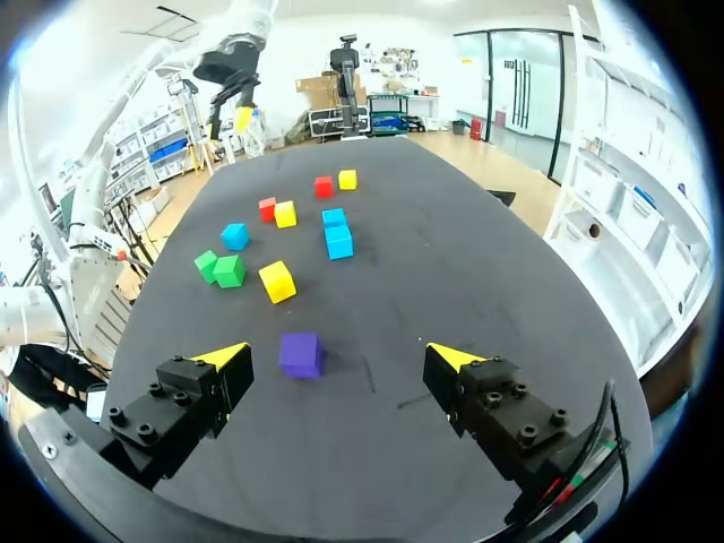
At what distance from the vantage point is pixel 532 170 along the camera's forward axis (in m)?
2.490

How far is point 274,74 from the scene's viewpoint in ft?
10.194

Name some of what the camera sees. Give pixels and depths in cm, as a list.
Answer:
- purple cube (299, 353): 18.0 cm

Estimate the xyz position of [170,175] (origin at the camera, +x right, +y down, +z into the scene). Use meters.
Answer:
(-3.436, -1.708, 3.524)

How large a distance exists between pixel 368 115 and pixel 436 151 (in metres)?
1.317

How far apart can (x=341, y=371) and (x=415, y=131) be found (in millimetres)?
4702

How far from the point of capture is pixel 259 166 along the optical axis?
2.104ft

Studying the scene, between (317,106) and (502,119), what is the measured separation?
3.326m

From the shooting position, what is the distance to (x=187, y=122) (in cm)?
304.0

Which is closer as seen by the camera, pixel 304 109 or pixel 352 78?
pixel 352 78

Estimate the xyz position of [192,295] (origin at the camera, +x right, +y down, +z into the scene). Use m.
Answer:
(-0.209, 0.045, 0.277)

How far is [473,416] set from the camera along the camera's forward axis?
0.056 meters

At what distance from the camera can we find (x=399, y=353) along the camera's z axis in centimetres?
20.4

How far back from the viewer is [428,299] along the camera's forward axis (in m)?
0.247

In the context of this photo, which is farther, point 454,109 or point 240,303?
point 454,109

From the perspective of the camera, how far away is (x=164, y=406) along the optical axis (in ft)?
0.146

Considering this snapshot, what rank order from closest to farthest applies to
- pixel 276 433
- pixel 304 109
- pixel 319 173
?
1. pixel 276 433
2. pixel 319 173
3. pixel 304 109

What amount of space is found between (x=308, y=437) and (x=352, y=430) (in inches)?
1.41
